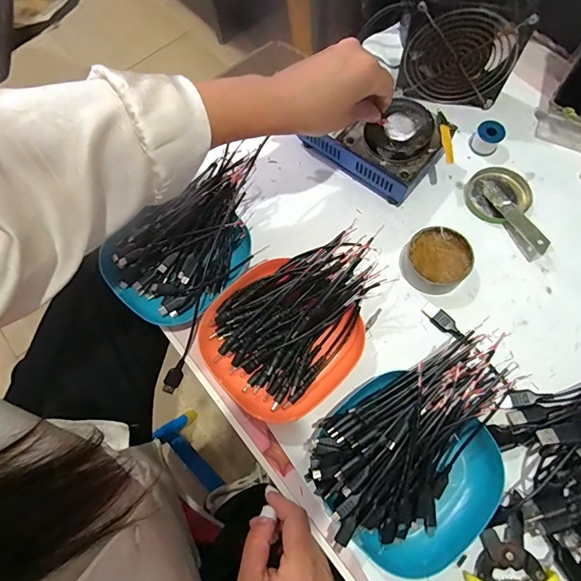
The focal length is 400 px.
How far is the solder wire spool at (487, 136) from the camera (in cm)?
45.9
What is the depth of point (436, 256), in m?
0.395
